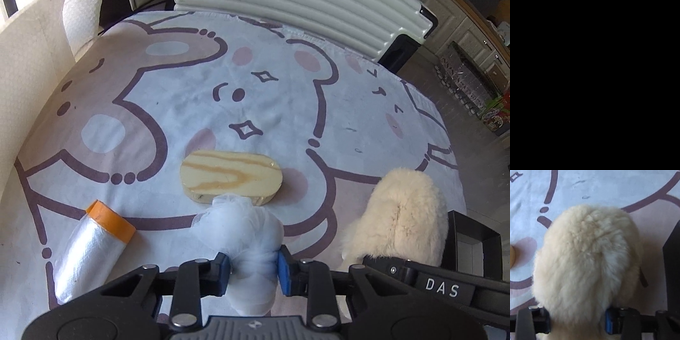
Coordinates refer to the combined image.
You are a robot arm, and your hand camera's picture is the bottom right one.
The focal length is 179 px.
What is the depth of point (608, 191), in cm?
24.4
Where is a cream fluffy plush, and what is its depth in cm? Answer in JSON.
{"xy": [588, 258], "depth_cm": 10.8}
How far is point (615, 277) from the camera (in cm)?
10.8
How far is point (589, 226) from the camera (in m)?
0.117
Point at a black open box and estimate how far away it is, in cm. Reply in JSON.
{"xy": [677, 272], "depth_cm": 14.8}
